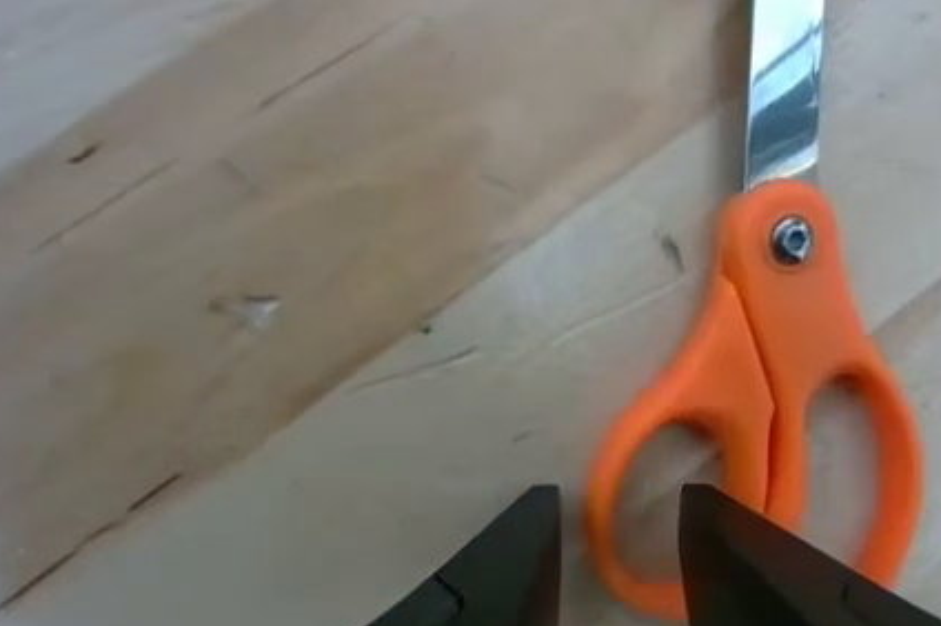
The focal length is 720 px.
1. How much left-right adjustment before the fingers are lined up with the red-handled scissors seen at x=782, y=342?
2.1cm right.
